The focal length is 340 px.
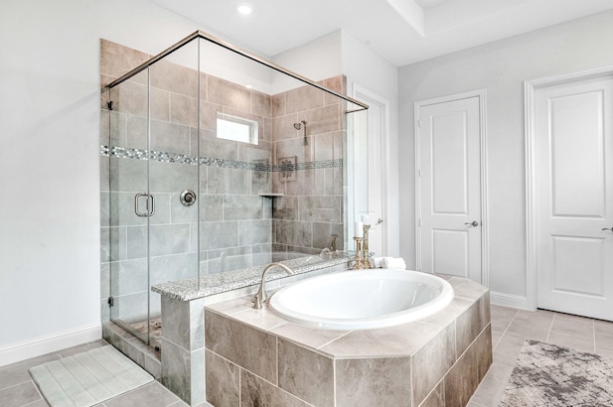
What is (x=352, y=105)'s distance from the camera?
314cm

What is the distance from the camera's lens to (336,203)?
302cm

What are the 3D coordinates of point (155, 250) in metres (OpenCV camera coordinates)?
(-1.09, 0.34, 2.46)

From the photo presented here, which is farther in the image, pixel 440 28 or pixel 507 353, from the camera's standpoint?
pixel 440 28

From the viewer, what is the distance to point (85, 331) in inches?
94.3

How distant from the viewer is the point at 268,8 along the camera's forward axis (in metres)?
2.87

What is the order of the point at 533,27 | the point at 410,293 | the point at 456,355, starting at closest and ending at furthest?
the point at 456,355 < the point at 410,293 < the point at 533,27

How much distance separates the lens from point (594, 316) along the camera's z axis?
2.97m

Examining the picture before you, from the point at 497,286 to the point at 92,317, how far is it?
3.57 meters

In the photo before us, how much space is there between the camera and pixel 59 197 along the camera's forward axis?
2.28 m

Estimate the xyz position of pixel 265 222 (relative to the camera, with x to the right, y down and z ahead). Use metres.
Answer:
(-0.32, 0.15, 2.69)

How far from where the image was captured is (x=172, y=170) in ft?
7.99

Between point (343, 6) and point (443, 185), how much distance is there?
6.77ft

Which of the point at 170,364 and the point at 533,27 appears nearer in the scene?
the point at 170,364

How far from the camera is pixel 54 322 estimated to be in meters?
2.27

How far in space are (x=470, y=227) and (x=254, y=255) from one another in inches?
92.9

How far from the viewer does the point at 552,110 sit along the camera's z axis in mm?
3153

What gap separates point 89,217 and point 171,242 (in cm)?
60

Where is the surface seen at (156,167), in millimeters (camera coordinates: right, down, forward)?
(-1072, -259, 2450)

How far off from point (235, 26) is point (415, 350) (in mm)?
3065

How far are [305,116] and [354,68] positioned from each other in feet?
2.94

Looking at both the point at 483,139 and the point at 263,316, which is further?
the point at 483,139

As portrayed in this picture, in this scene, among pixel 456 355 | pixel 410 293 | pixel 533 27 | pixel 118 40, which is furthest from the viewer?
pixel 533 27
